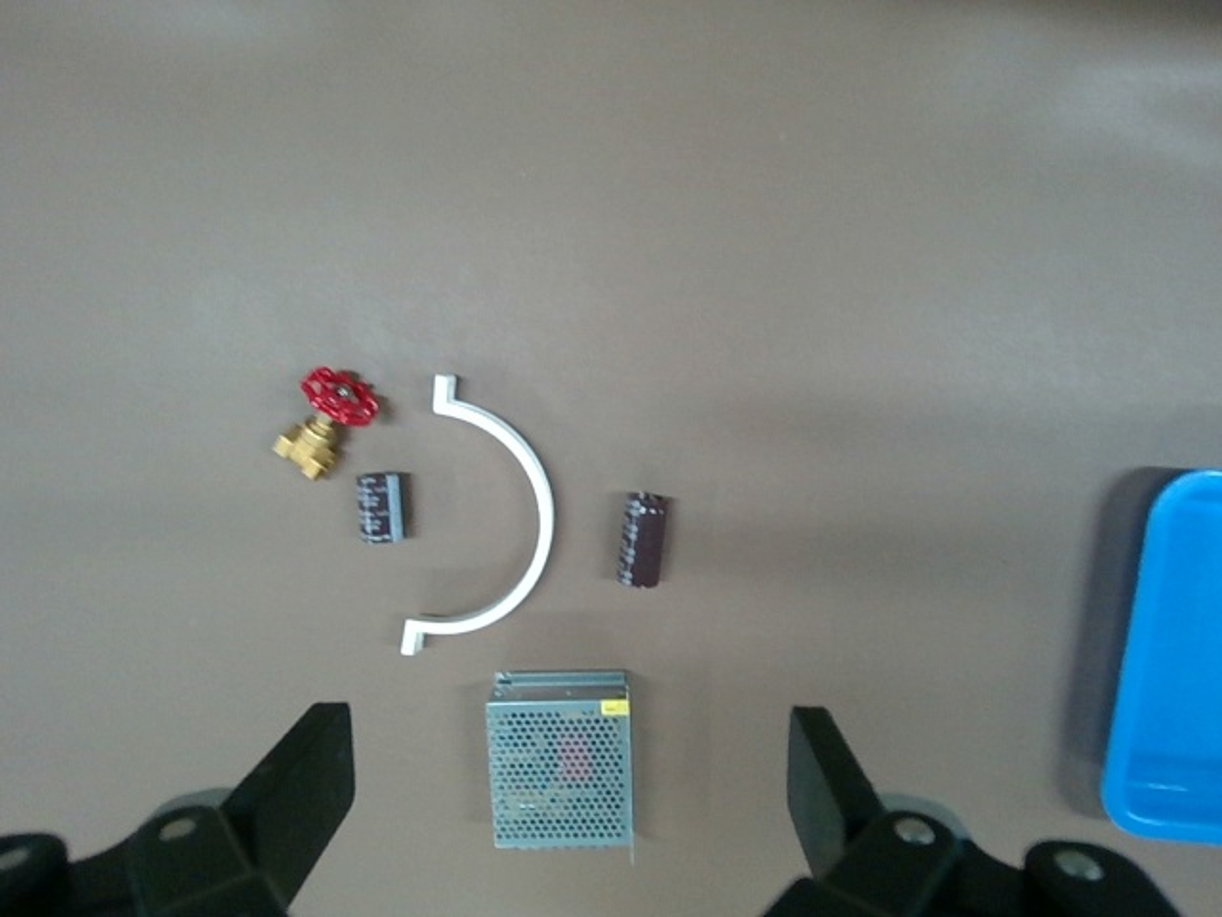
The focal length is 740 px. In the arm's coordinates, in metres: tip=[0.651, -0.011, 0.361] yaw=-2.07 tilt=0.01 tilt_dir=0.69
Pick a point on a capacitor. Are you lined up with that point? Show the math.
Capacitor: at (642, 539)
Spot straight below the gripper: (609, 511)
Offset right in the image ≈ 0.023 m
Offset up in the image ≈ -0.016 m
Image right, in the arm's axes = (cos(yaw), sin(yaw)) = (cos(-2.07), sin(-2.07)) = (-0.479, -0.878)
Image up, in the arm's axes = (-sin(yaw), cos(yaw)) = (0.878, -0.479)
Move = offset right × image right + offset up × image up = 0.023 × (-0.479, -0.878) + (-0.016) × (0.878, -0.479) = (-0.025, -0.013) m
New position = tip + move = (0.651, -0.011) + (-0.025, -0.013) = (0.626, -0.024) m
Length of the move = √((-0.025)² + (-0.013)²) = 0.028 m
Lined up (within 0.02 m)? 0.028 ≥ 0.02, so no
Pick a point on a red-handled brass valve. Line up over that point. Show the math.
Red-handled brass valve: at (346, 402)
Spot straight below the gripper: (609, 511)
Offset right in the image ≈ -0.170 m
Offset up in the image ≈ 0.080 m
Image right, in the arm's axes = (cos(yaw), sin(yaw)) = (cos(-2.07), sin(-2.07)) = (-0.479, -0.878)
Image up, in the arm's axes = (-sin(yaw), cos(yaw)) = (0.878, -0.479)
Move = offset right × image right + offset up × image up = -0.170 × (-0.479, -0.878) + 0.080 × (0.878, -0.479) = (0.152, 0.111) m
New position = tip + move = (0.651, -0.011) + (0.152, 0.111) = (0.803, 0.100) m
Length of the move = √(0.152² + 0.111²) = 0.188 m
Lined up before moving (within 0.02 m)? 0.188 ≥ 0.02, so no
